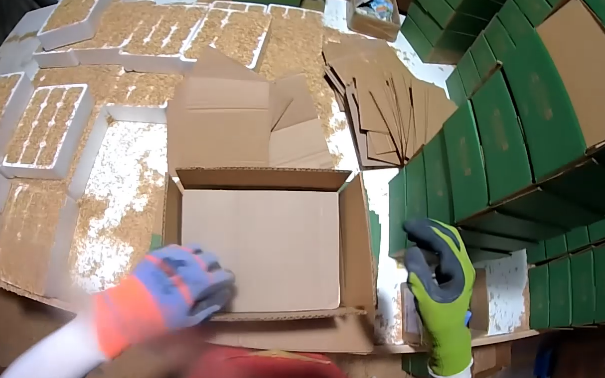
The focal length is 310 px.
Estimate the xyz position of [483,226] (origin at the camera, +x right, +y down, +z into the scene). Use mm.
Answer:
(288, 53, 420)

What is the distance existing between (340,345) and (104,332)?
0.406 m

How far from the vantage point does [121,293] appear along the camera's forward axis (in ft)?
0.796

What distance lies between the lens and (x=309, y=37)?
0.819 m

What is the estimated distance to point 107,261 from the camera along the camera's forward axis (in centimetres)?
56.6

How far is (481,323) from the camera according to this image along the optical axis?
54.5 centimetres

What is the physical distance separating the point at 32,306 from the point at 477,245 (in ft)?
6.604

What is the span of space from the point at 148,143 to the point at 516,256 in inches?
42.84

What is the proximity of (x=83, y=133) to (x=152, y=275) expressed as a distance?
0.544 metres

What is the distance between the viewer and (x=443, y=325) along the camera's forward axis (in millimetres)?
275

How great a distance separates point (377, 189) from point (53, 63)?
1.022 meters

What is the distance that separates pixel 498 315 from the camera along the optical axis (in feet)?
2.224

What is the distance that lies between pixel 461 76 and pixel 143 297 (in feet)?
3.381

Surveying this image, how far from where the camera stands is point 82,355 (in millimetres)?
197

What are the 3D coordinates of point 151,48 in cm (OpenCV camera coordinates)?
(-36.0, -35.8, 63.1)

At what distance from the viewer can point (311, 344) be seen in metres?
0.488

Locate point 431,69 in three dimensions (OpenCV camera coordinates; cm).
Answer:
(47.1, -42.9, 97.0)

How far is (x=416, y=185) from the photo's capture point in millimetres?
612
